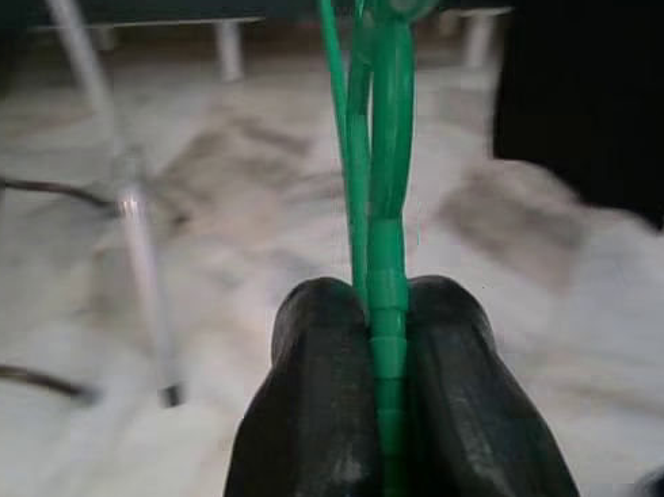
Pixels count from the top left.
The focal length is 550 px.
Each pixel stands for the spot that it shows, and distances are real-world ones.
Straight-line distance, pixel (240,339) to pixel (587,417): 58.1 cm.
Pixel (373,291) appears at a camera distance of 7.9 cm.
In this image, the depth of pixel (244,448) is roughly 6.4 cm.
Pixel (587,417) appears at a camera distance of 85.8 cm.
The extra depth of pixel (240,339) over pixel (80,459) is 13.4 cm.
